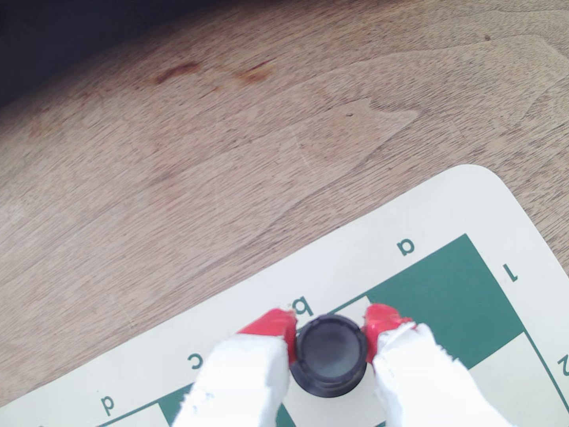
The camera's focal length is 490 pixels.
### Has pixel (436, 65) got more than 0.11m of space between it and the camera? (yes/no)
Yes.

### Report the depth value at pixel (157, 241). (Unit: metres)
Around 0.165m.

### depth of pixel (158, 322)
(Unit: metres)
Around 0.154m.

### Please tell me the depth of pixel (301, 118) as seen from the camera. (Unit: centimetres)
Around 17.5cm.

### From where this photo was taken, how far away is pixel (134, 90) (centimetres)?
Around 19.6cm.

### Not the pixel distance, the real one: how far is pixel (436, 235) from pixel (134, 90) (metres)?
Around 0.137m.

